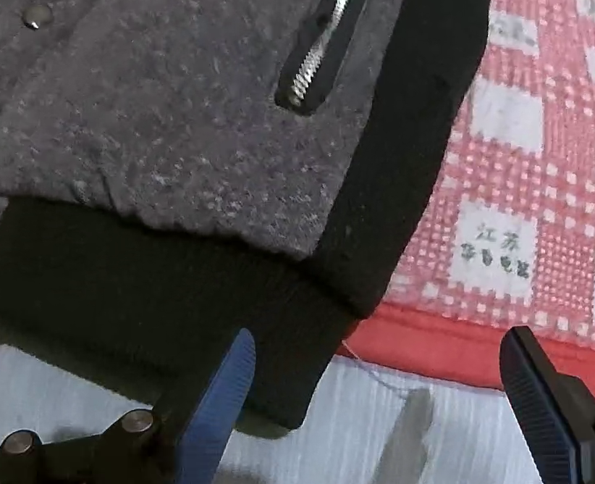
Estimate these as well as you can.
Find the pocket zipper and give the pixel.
(x=330, y=31)

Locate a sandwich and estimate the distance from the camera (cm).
No sandwich visible

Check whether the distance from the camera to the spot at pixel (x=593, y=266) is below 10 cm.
No

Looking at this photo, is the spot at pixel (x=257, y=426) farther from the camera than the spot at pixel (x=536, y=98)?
No

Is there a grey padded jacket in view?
Yes

